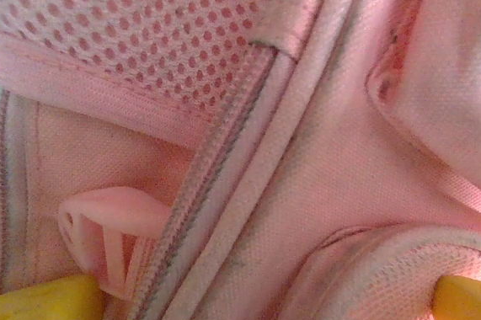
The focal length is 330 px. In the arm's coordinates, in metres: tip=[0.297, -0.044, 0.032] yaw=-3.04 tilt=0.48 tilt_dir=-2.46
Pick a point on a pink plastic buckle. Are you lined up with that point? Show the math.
Pink plastic buckle: pixel (103, 228)
Where the gripper would land: (265, 291)
Error right in the picture ≈ -0.040 m
Error up in the picture ≈ 0.019 m
Picture right, in the arm's axes = (cos(yaw), sin(yaw)) = (cos(-3.04), sin(-3.04)) = (-0.995, -0.101)
Picture up, in the arm's axes = (-sin(yaw), cos(yaw)) = (0.101, -0.995)
Move = error right × picture right + error up × picture up = -0.040 × (-0.995, -0.101) + 0.019 × (0.101, -0.995) = (0.042, -0.015) m
Goal = tip + move = (0.297, -0.044) + (0.042, -0.015) = (0.339, -0.059) m
Distance to move = √(0.042² + (-0.015)²) = 0.045 m
Lined up (within 0.02 m)? 0.045 ≥ 0.02, so no
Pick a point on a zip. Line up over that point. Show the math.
Zip: pixel (213, 210)
Where the gripper would land: (265, 291)
Error right in the picture ≈ -0.014 m
Error up in the picture ≈ 0.025 m
Picture right, in the arm's axes = (cos(yaw), sin(yaw)) = (cos(-3.04), sin(-3.04)) = (-0.995, -0.101)
Picture up, in the arm's axes = (-sin(yaw), cos(yaw)) = (0.101, -0.995)
Move = error right × picture right + error up × picture up = -0.014 × (-0.995, -0.101) + 0.025 × (0.101, -0.995) = (0.016, -0.023) m
Goal = tip + move = (0.297, -0.044) + (0.016, -0.023) = (0.313, -0.067) m
Distance to move = √(0.016² + (-0.023)²) = 0.028 m
Already lined up (within 0.02 m)? 0.028 ≥ 0.02, so no
